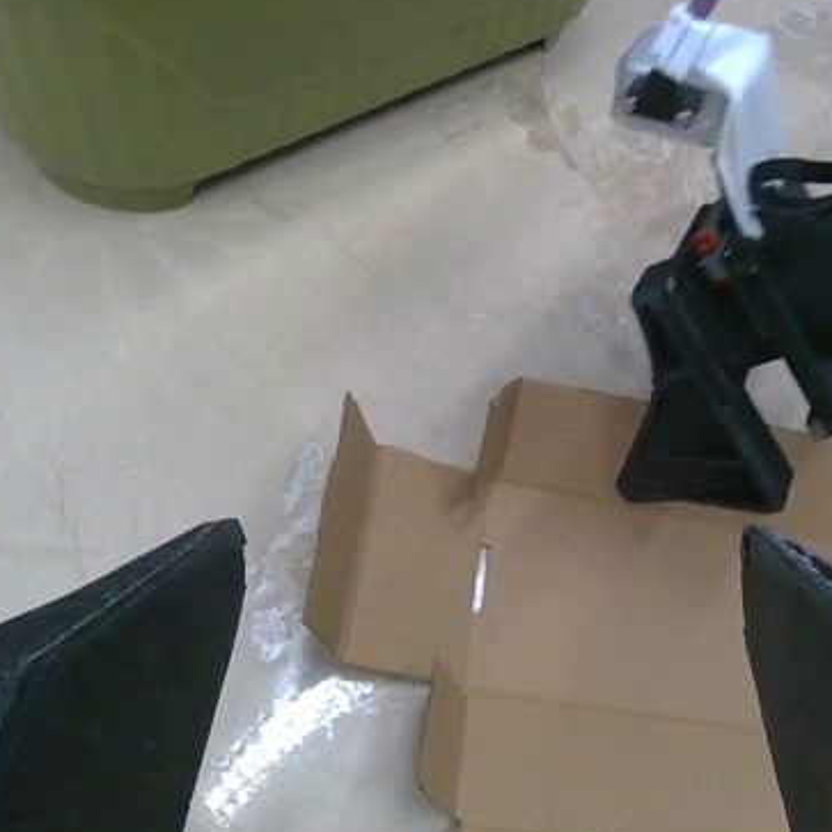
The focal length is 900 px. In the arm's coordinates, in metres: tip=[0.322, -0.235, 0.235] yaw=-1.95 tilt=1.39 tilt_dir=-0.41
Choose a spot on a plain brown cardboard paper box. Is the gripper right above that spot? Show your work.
Plain brown cardboard paper box: at (597, 759)
Where the gripper would land: (390, 758)
Gap right in the image ≈ 0.081 m
Gap up in the image ≈ 0.002 m
Image right, in the arm's axes = (cos(yaw), sin(yaw)) = (cos(-1.95), sin(-1.95)) = (-0.370, -0.929)
Image up, in the arm's axes = (-sin(yaw), cos(yaw)) = (0.929, -0.370)
Move = gap right * image right + gap up * image up = 0.081 * (-0.370, -0.929) + 0.002 * (0.929, -0.370) = (-0.028, -0.076) m
Target = tip + move = (0.322, -0.235) + (-0.028, -0.076) = (0.294, -0.311) m
Length of the move = sqrt((-0.028)^2 + (-0.076)^2) = 0.081 m
Lined up (within 0.02 m)? 0.081 >= 0.02, so no
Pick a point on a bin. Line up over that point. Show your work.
Bin: at (147, 44)
Where the gripper would land: (390, 758)
Gap right in the image ≈ -0.117 m
Gap up in the image ≈ 0.224 m
Image right, in the arm's axes = (cos(yaw), sin(yaw)) = (cos(-1.95), sin(-1.95)) = (-0.370, -0.929)
Image up, in the arm's axes = (-sin(yaw), cos(yaw)) = (0.929, -0.370)
Move = gap right * image right + gap up * image up = -0.117 * (-0.370, -0.929) + 0.224 * (0.929, -0.370) = (0.251, 0.026) m
Target = tip + move = (0.322, -0.235) + (0.251, 0.026) = (0.573, -0.209) m
Length of the move = sqrt(0.251^2 + 0.026^2) = 0.252 m
Lined up to begin with (within 0.02 m)? 0.252 >= 0.02, so no
